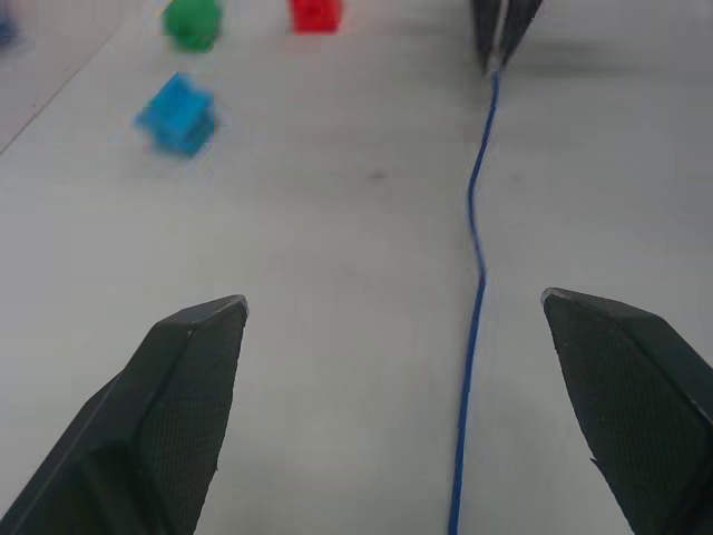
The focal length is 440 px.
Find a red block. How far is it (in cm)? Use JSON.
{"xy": [313, 16], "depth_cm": 27.6}
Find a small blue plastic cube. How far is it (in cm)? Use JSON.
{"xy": [179, 117], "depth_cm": 22.2}
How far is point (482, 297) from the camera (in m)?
0.166
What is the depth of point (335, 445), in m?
0.139
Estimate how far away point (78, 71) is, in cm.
33.4
